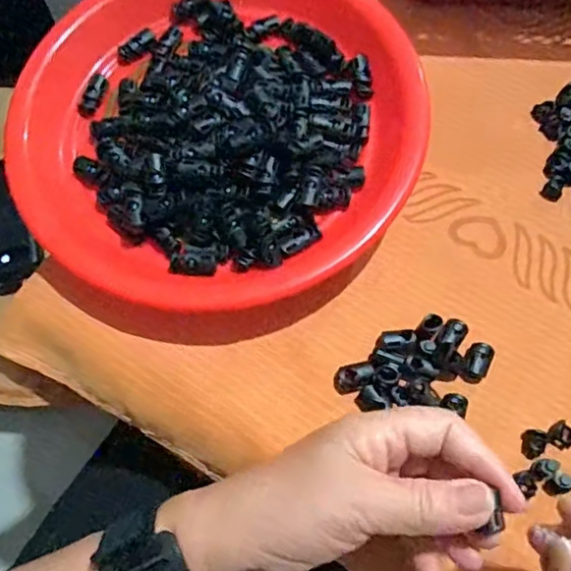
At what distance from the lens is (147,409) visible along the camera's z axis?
1.168 ft

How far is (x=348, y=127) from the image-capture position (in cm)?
37.8

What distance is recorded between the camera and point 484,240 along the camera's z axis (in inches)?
15.29

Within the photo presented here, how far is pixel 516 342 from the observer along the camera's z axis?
367 mm

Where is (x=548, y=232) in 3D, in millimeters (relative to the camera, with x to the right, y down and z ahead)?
(169, -34, 391)

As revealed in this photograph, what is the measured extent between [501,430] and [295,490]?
0.483ft

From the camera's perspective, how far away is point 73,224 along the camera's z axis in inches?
14.47

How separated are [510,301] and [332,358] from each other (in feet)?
0.384

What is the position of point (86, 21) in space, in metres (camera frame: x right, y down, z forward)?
(-0.137, -0.182, 0.418)

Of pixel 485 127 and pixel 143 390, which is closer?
pixel 143 390

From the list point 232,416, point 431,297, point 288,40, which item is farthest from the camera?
point 288,40

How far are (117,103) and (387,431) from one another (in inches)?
11.03

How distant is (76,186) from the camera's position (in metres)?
0.389

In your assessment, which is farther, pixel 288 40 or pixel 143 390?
pixel 288 40

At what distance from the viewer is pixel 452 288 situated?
14.97 inches

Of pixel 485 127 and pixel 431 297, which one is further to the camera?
pixel 485 127

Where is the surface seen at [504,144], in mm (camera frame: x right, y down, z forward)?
(149, -95, 415)

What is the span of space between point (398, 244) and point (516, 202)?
84 millimetres

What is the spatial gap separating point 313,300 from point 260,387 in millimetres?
63

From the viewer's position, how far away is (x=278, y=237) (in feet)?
1.173

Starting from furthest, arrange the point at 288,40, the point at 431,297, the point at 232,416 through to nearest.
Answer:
the point at 288,40 → the point at 431,297 → the point at 232,416

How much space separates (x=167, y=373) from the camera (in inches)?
13.93

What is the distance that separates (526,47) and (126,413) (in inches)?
15.01
